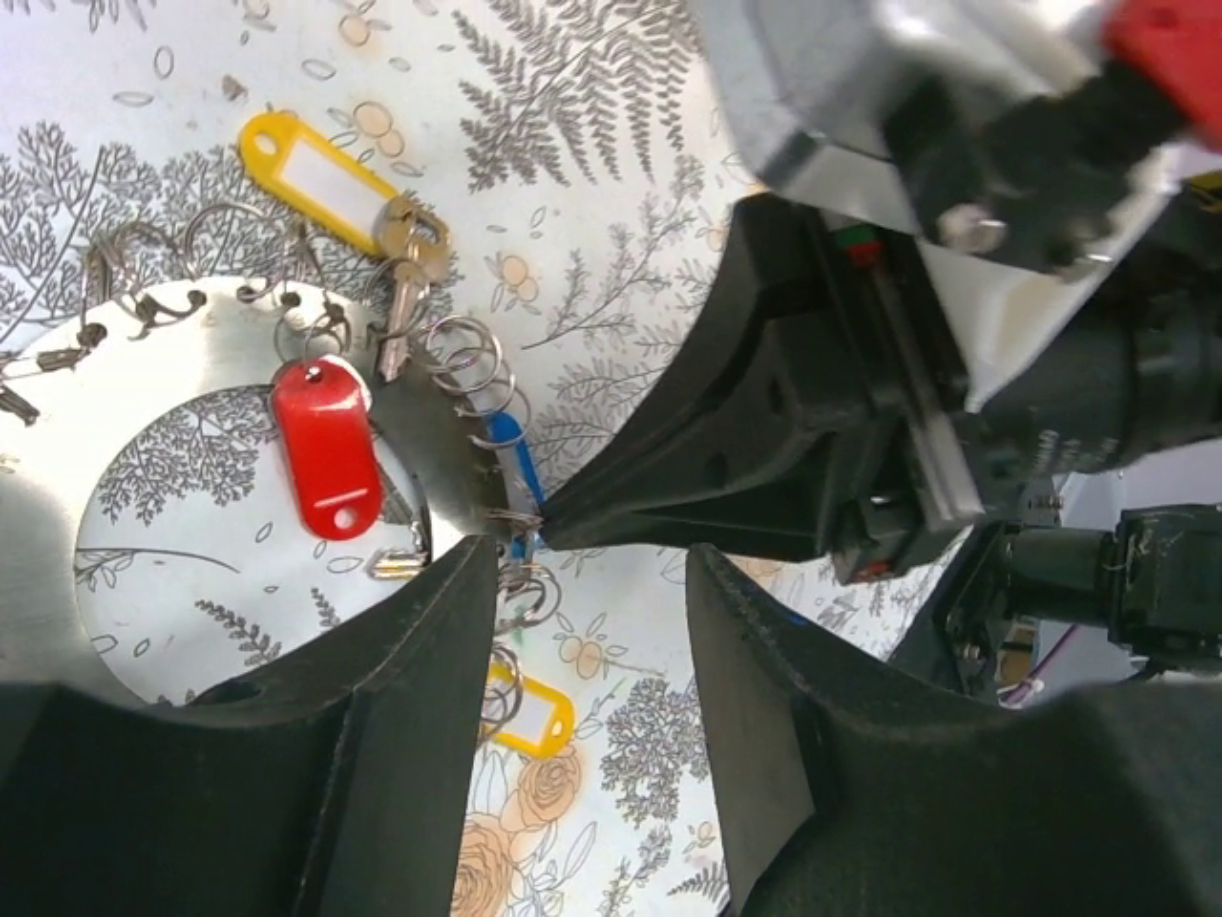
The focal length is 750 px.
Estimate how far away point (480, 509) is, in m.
0.233
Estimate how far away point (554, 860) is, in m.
0.253
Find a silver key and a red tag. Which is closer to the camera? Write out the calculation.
Silver key: at (413, 237), depth ≈ 21.6 cm
Red tag: at (316, 396), depth ≈ 19.3 cm
Compare the depths: 19.3 < 21.6
Answer: red tag
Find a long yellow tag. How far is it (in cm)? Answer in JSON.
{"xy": [291, 157], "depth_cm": 19.5}
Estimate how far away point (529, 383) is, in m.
0.247
